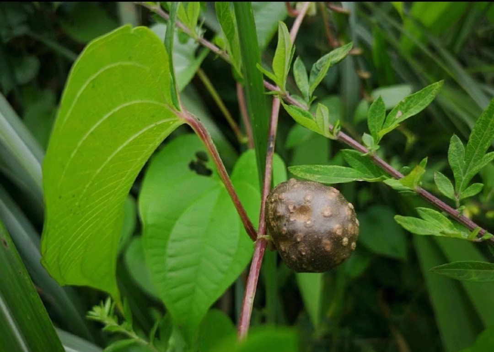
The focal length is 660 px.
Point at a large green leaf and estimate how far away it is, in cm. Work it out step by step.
Position in the image: (102, 152)
Endpoints: (67, 282), (136, 28)
Size in the image = √((136 − 67)² + (282 − 28)²) = 263 px
Physical size ≈ 7.9 cm
Distance = focal length × physical size / size in the image = 660 × 7.9 / 263 = 19.8 cm
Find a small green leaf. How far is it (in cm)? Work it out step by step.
Position in the image: (329, 174)
Endpoints: (288, 169), (381, 179)
Size in the image = √((381 − 288)² + (179 − 169)²) = 94 px
Physical size ≈ 2.9 cm
Distance = focal length × physical size / size in the image = 660 × 2.9 / 94 = 20.4 cm
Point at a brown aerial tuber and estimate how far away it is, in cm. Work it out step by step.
Position in the image: (311, 224)
Endpoints: (275, 187), (344, 259)
Size in the image = √((344 − 275)² + (259 − 187)²) = 100 px
Physical size ≈ 3.0 cm
Distance = focal length × physical size / size in the image = 660 × 3.0 / 100 = 19.8 cm
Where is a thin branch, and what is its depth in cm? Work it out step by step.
Position in the image: (351, 143)
Endpoints: (139, 3), (492, 239)
Size in the image = √((492 − 139)² + (239 − 3)²) = 425 px
Physical size ≈ 13.5 cm
Distance = focal length × physical size / size in the image = 660 × 13.5 / 425 = 21.0 cm
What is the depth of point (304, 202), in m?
0.198
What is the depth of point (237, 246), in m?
0.258
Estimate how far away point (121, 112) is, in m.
0.195
